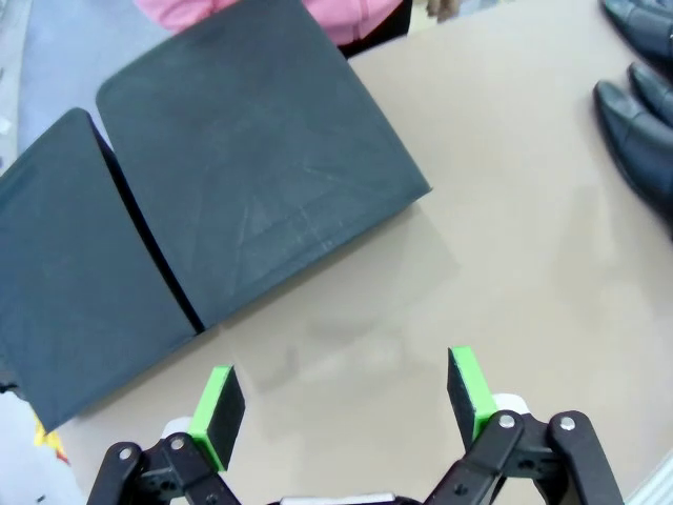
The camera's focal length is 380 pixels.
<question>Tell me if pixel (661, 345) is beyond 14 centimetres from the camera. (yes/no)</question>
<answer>Yes</answer>
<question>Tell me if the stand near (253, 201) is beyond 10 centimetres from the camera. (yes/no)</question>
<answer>Yes</answer>
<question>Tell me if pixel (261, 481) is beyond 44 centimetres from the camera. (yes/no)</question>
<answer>No</answer>
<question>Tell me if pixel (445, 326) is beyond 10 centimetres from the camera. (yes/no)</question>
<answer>Yes</answer>
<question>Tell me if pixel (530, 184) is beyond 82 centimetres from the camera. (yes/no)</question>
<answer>No</answer>
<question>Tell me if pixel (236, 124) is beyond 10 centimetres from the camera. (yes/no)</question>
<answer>Yes</answer>
